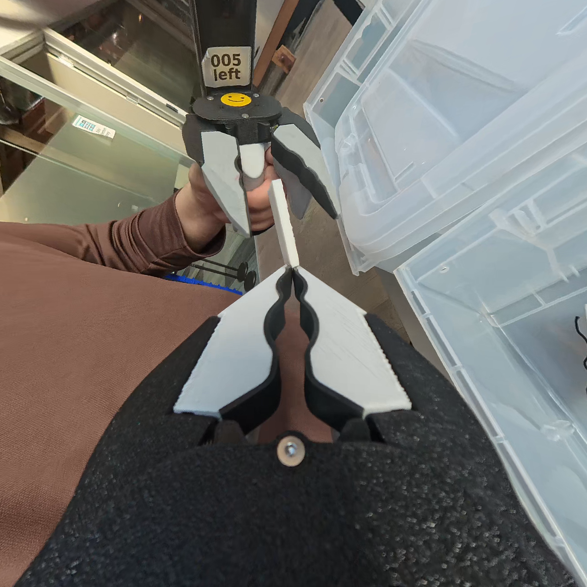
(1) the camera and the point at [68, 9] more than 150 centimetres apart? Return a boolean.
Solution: true
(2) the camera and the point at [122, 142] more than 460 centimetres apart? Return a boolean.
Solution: false
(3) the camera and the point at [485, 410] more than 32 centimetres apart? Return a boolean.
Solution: false
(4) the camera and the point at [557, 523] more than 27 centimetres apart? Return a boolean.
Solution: false
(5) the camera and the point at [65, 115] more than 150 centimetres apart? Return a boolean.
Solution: true
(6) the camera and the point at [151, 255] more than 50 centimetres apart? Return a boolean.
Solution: false
